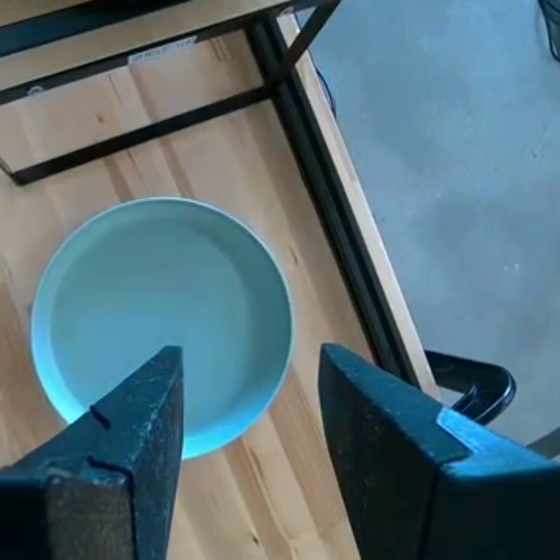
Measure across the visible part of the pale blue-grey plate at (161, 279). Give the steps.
True size ≈ 18.7 cm
Edge pixels: (41, 284), (288, 359)
Size in pixels = √((288 - 41)² + (359 - 284)²) = 258 px
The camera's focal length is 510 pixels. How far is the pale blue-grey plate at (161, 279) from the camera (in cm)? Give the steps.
Distance = focal length · true size / size in pixels = 510 · 18.7 / 258 = 37.0 cm
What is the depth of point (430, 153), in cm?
141.7
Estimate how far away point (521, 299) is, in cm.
147.0
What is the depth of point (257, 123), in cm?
39.8
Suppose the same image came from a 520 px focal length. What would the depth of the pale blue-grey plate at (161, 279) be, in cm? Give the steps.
Distance = focal length · true size / size in pixels = 520 · 18.7 / 258 = 37.7 cm
